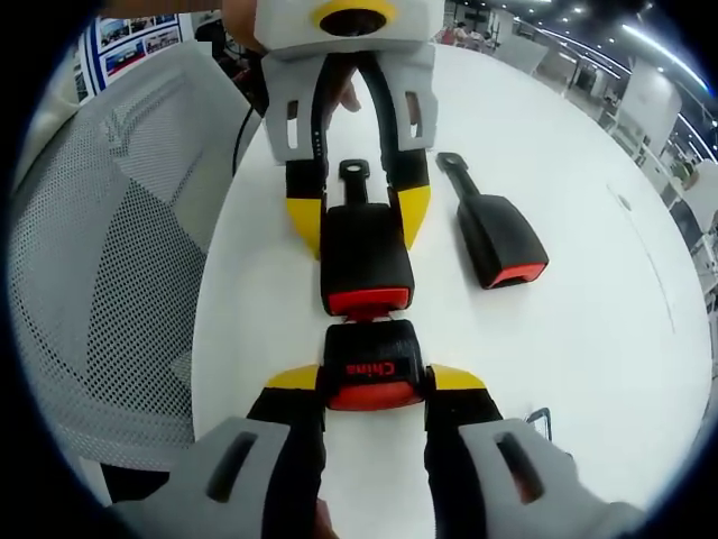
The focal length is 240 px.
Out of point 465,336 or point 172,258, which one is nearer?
point 465,336

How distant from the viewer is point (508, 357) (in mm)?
137

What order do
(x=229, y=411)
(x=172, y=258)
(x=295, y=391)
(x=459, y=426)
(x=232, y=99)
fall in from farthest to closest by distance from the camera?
(x=232, y=99) > (x=172, y=258) > (x=229, y=411) > (x=295, y=391) > (x=459, y=426)

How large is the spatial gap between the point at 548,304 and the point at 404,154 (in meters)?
0.17

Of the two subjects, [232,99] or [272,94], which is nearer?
[272,94]

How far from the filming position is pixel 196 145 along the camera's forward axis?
0.25 metres

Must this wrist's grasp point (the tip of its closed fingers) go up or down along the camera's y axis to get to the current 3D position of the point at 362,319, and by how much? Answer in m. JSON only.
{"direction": "up", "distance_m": 0.034}

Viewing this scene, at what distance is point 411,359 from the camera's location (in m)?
0.12

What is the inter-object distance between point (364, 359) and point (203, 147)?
1.219 ft

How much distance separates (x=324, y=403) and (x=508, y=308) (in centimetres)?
14.4

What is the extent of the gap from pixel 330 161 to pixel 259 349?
20.1cm

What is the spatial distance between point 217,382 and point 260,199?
16.8 cm

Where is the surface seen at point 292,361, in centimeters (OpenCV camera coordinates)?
(-4.6, 5.7, 13.7)

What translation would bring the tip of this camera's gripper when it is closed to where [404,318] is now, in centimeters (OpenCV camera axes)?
(2.1, -3.0, 2.7)

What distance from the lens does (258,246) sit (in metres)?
0.18

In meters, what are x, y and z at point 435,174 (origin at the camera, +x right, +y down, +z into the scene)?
(0.074, -0.101, 0.231)

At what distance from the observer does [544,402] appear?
11.7cm

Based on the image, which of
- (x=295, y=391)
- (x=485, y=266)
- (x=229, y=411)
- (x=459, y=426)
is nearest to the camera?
(x=459, y=426)

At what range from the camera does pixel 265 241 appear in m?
0.18

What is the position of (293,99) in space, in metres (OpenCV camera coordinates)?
(-0.037, -0.088, 0.096)

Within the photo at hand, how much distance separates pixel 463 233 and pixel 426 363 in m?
0.10

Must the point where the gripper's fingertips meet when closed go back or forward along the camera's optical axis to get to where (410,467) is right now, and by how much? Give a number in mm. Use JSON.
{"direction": "back", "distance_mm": 22}

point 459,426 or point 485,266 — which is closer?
point 459,426

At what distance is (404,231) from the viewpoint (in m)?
0.15

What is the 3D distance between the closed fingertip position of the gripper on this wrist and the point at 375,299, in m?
0.05

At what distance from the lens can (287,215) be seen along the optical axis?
0.650ft

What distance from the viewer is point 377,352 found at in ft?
0.38
